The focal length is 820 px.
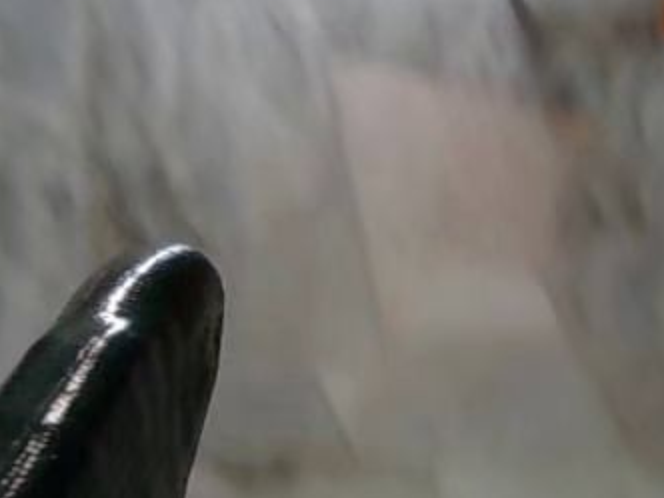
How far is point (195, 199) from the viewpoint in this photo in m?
0.928

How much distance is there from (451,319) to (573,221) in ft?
0.552

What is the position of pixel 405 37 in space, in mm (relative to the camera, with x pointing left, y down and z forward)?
(-91, -262, 988)

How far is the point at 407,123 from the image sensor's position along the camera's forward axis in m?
0.924

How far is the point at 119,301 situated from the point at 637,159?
846 millimetres

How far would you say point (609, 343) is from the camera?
2.508 feet

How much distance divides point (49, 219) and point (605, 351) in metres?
0.628

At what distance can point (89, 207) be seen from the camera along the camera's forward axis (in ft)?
3.112

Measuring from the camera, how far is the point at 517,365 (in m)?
0.775

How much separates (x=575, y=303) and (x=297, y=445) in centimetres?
30.9

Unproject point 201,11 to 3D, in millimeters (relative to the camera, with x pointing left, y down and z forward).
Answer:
(169, -312, 1081)

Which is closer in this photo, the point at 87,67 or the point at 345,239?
the point at 345,239

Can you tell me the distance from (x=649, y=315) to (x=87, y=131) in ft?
2.247

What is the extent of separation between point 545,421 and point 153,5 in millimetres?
749

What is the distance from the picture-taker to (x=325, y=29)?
3.352ft

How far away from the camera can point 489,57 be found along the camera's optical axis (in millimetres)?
948

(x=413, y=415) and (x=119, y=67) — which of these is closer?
(x=413, y=415)

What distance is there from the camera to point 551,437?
0.739 metres

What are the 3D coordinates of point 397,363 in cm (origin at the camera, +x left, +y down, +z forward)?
(-6.6, 11.4, 80.1)

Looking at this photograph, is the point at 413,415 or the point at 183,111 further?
the point at 183,111

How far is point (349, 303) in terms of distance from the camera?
0.836m
